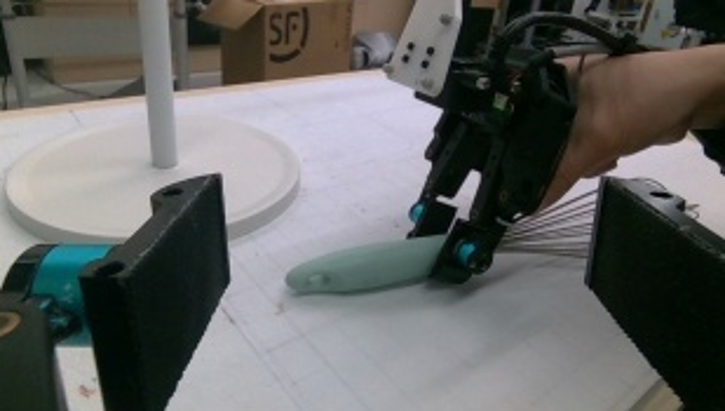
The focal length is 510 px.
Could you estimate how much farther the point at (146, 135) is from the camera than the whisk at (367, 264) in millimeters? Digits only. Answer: 142
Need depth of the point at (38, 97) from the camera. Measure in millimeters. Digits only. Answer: 2301
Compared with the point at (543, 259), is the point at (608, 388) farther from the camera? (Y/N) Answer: N
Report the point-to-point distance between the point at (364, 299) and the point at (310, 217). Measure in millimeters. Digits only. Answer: 94
